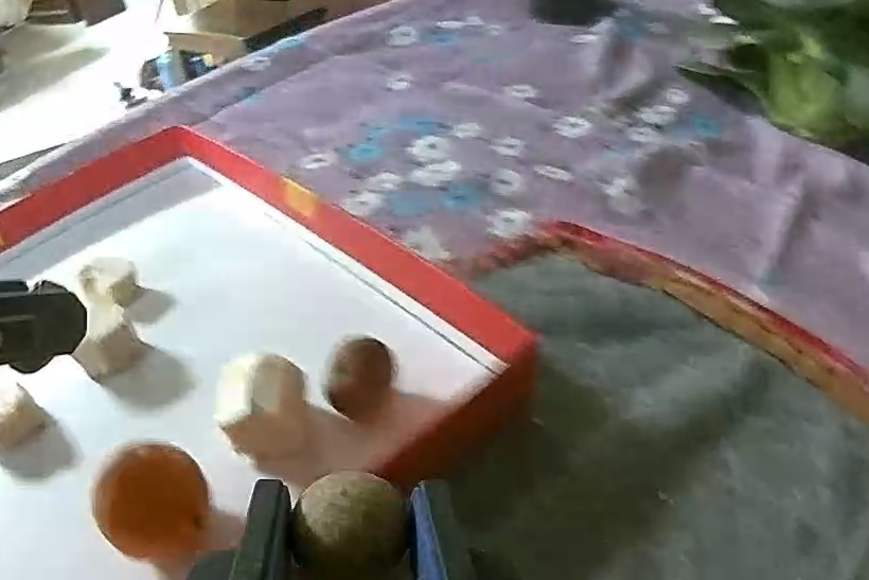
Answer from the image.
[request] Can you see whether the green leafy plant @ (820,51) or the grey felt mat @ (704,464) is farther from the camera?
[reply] the green leafy plant
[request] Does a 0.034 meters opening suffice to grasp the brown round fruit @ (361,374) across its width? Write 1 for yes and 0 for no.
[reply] 1
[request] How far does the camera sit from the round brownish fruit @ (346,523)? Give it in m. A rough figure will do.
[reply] ~0.11 meters
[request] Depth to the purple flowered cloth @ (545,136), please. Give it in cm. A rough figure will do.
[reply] ~34 centimeters
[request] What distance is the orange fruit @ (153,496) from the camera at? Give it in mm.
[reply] ~170 millimeters
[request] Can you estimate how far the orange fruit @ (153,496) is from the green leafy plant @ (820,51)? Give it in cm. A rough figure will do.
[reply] ~40 centimeters
